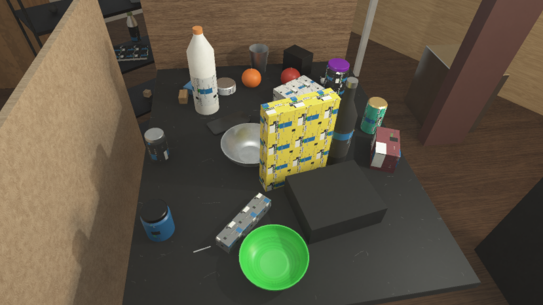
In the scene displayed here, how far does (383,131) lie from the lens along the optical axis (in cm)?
107.3

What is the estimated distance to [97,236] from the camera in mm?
1027

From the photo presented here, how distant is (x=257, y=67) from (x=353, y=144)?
0.54 meters

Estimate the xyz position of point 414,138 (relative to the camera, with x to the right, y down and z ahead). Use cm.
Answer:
(105.5, -10.4, 242.8)

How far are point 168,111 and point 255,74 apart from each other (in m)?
0.36

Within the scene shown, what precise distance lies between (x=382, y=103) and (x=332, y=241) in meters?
0.51

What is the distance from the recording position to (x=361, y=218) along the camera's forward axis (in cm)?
86.1

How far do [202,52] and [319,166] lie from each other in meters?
0.52

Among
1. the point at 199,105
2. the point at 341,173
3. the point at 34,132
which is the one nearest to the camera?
the point at 34,132

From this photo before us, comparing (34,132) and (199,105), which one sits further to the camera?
(199,105)

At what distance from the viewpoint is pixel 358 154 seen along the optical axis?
1.10 metres

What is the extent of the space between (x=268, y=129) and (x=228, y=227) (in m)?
0.27

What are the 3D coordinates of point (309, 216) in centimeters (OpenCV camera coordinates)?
(9.7, 16.2, 84.2)

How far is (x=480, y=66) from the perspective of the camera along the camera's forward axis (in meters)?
1.92

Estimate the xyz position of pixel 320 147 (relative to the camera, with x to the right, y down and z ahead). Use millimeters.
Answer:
(141, -14, 944)

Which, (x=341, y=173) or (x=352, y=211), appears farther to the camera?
(x=341, y=173)

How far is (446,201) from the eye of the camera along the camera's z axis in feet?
6.66

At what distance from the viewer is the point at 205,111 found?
1.21 m

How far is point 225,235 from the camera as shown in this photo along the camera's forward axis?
2.733 ft

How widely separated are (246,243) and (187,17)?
95.1cm

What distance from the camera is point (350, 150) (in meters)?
1.11

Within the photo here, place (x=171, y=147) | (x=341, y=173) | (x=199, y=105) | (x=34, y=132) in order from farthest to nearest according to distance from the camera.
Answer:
1. (x=199, y=105)
2. (x=171, y=147)
3. (x=341, y=173)
4. (x=34, y=132)
